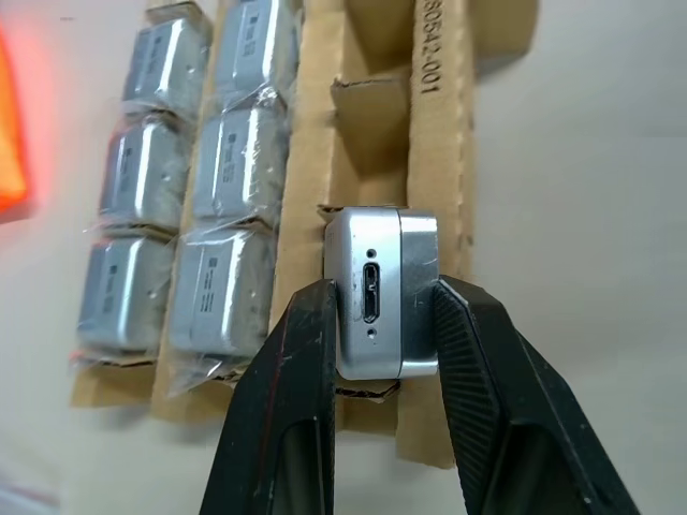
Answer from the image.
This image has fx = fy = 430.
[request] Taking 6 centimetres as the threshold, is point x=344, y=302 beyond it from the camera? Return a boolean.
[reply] true
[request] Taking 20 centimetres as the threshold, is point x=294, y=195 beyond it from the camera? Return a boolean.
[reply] false
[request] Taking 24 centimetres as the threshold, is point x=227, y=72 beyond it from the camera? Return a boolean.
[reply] false
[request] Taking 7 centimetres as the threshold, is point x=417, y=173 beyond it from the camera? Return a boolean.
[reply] true
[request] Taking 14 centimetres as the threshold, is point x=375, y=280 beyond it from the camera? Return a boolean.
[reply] false
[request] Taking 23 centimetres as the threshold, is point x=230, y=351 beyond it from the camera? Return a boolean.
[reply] false
